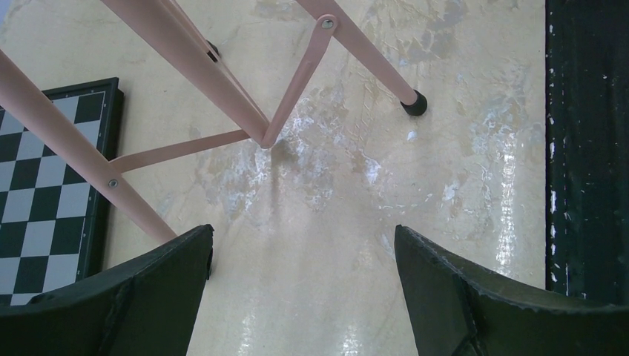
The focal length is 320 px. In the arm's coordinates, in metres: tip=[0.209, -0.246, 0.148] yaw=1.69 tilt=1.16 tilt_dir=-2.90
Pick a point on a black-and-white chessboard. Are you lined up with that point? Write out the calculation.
Black-and-white chessboard: pixel (53, 208)
Spot straight below the gripper: (349, 254)
Offset right in the picture ≈ -0.305 m
Offset up in the picture ≈ 0.049 m
Picture right, in the arm's axes = (cos(yaw), sin(yaw)) = (cos(1.69), sin(1.69)) = (-0.119, 0.993)
Picture up, in the arm's axes = (-sin(yaw), cos(yaw)) = (-0.993, -0.119)
Move = offset right · picture right + offset up · picture up = -0.305 · (-0.119, 0.993) + 0.049 · (-0.993, -0.119) = (-0.012, -0.309) m
Goal = tip + move = (0.209, -0.246) + (-0.012, -0.309) = (0.197, -0.555) m
Distance to move = √((-0.012)² + (-0.309)²) = 0.309 m
Lined up (within 0.02 m)? 0.309 ≥ 0.02, so no
